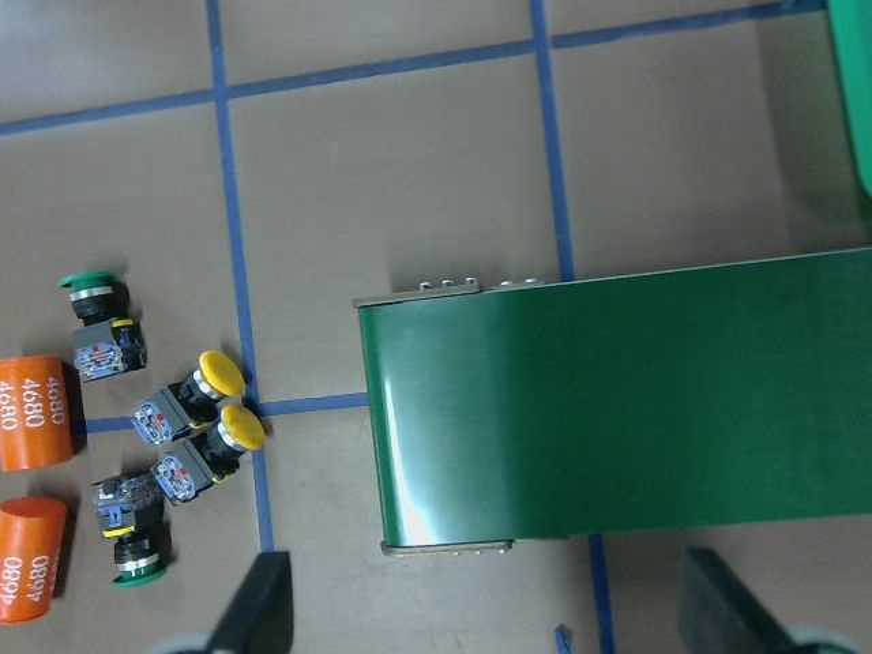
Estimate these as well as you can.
(1) How much more forward travel do the fingers need to be level with the cylinder at 34,412 in meters?
Solution: 0.291 meters
(2) Give the horizontal offset in the image from the fingertips to the cylinder at 34,412. Use meters.
Solution: 0.304 meters left
